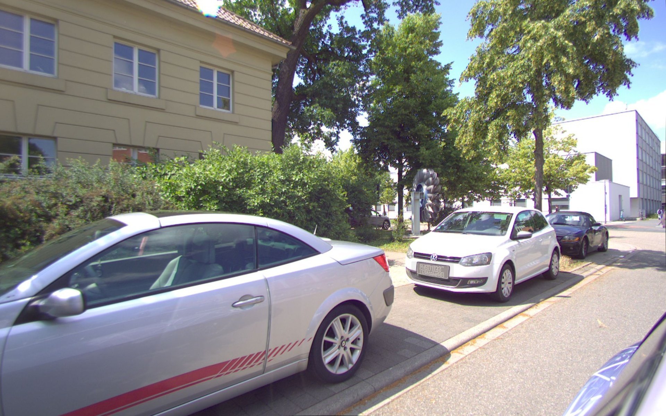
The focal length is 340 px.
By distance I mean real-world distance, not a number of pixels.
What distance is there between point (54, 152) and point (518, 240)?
37.7ft

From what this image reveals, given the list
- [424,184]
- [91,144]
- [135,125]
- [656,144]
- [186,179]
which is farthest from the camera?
[656,144]

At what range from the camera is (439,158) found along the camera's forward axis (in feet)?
61.8

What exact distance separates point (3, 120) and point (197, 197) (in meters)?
5.92

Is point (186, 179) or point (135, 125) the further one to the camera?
point (135, 125)

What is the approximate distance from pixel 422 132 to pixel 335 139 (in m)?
7.60

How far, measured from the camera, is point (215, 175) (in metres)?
7.30

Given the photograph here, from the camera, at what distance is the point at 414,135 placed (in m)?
21.7

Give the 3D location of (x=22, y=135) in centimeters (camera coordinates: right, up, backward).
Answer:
(-808, 176, -908)

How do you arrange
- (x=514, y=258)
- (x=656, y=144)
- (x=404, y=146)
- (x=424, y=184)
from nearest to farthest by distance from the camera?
(x=514, y=258), (x=424, y=184), (x=404, y=146), (x=656, y=144)

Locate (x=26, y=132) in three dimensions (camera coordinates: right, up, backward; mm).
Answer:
(-7878, 1807, -8983)

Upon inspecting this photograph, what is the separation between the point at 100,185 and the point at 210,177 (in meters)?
2.02

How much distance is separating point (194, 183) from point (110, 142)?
16.2 feet

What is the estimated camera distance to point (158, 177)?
7.71 m

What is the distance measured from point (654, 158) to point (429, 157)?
6885 centimetres

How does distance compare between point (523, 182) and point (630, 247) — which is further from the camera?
point (523, 182)

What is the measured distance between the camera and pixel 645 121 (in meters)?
55.4

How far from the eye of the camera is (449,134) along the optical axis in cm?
1892

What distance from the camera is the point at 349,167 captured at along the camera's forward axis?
39.6 m

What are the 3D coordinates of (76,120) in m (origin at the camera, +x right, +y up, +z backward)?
(-7.09, 2.27, -9.69)

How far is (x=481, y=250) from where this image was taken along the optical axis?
5.16 meters

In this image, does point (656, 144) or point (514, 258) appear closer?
point (514, 258)

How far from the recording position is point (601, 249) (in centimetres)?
1156
